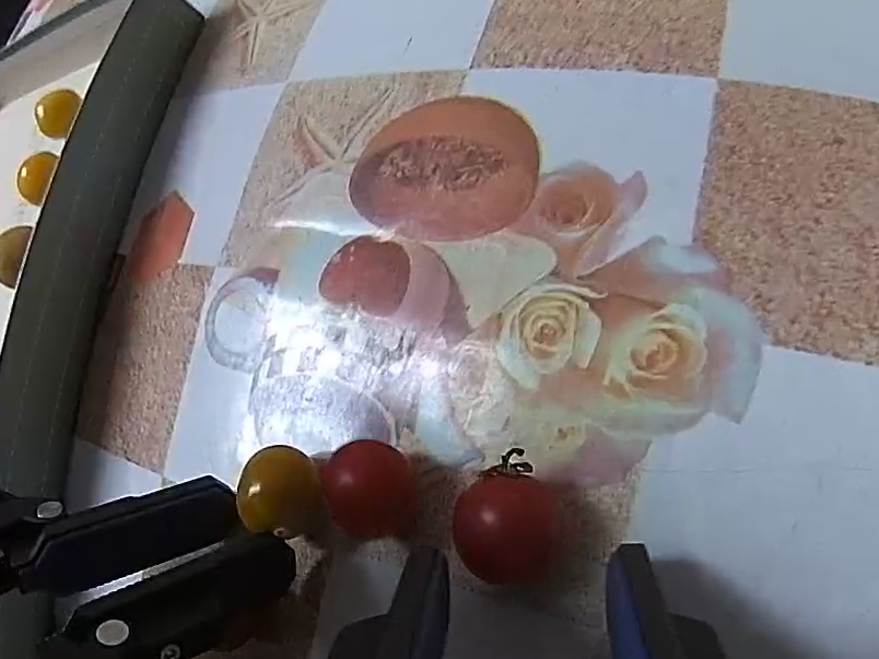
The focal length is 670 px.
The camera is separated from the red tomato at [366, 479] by 0.136 meters.
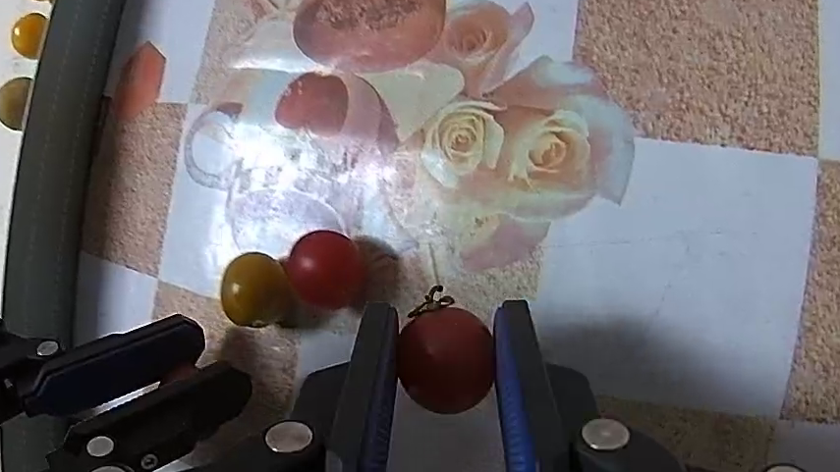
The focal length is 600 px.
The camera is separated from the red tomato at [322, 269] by 0.153 meters.
